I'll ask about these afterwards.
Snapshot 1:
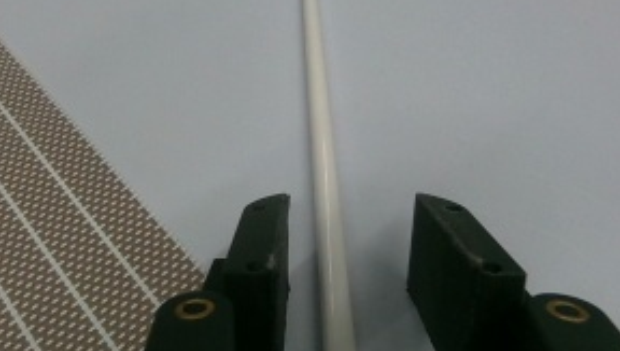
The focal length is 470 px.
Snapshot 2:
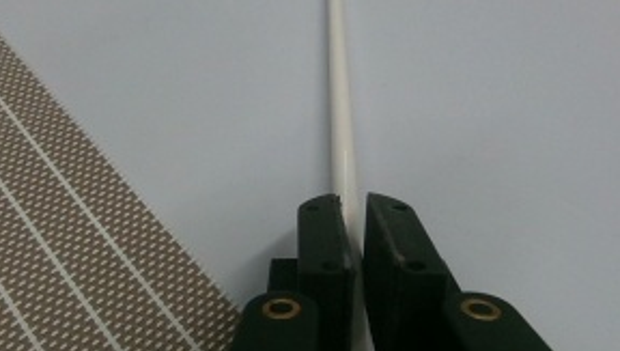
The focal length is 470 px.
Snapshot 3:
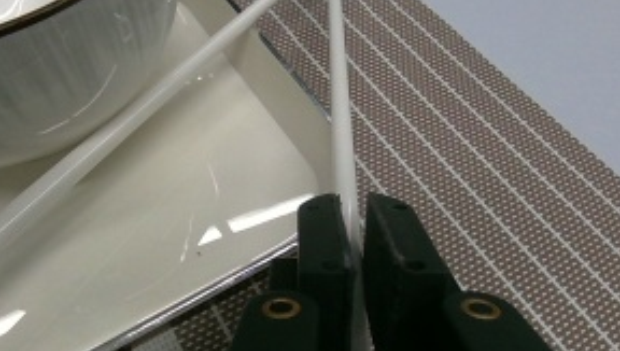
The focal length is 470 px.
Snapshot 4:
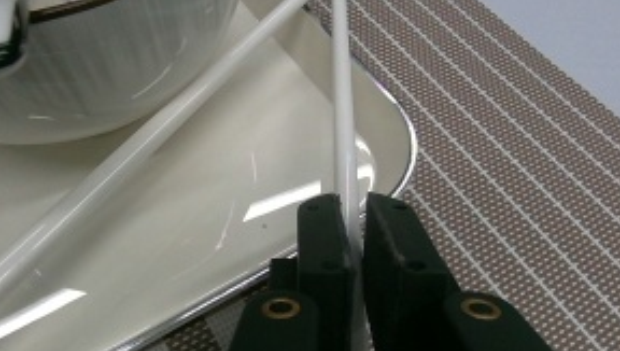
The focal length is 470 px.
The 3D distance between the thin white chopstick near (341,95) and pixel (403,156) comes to 3 cm.
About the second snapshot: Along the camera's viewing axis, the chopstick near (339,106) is 15 cm out.
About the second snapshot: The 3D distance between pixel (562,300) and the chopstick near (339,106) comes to 8 cm.
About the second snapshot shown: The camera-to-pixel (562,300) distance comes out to 11 cm.
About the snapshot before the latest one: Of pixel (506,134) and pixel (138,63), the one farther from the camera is pixel (506,134).
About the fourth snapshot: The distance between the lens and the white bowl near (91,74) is 10 cm.
